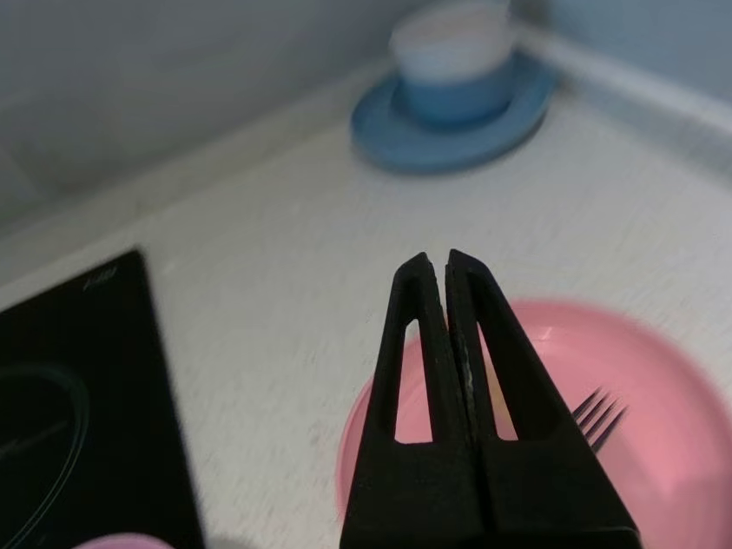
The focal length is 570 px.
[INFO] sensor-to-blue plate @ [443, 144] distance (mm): 543
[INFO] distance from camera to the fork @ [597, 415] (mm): 301
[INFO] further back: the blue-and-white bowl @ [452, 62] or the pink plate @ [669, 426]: blue-and-white bowl
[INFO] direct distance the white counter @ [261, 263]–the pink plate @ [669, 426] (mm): 345
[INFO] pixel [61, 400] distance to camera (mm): 431
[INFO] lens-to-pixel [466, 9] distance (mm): 608
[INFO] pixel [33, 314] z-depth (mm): 523
